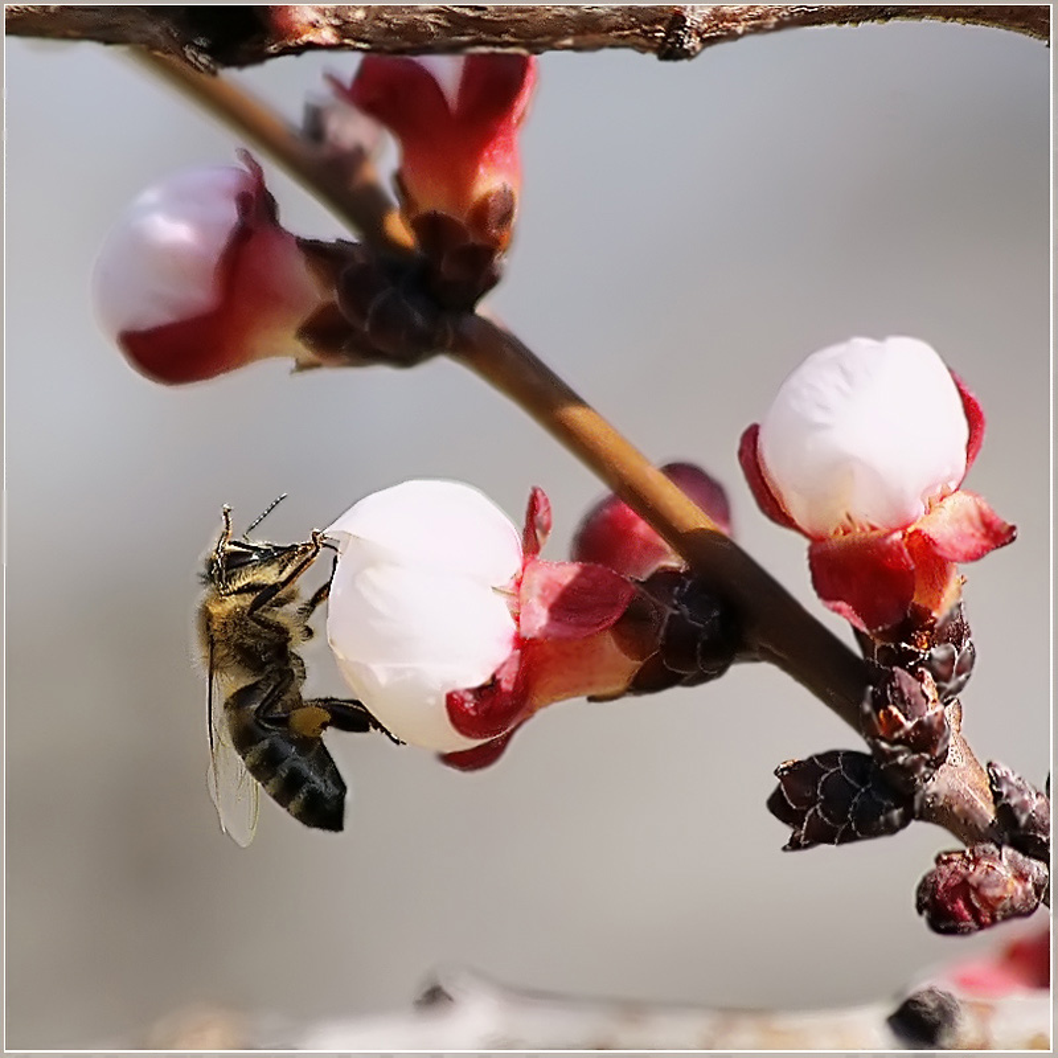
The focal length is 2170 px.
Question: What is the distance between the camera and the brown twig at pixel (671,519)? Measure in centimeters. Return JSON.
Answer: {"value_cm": 8.3}

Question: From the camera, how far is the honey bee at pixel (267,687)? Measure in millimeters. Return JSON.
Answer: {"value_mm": 98}

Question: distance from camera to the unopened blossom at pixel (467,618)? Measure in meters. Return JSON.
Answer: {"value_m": 0.081}

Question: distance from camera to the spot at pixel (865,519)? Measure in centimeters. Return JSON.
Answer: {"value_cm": 8.0}

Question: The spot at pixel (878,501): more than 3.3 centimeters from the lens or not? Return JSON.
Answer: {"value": true}

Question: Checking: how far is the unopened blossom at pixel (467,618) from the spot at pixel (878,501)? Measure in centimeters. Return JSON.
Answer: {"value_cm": 1.6}

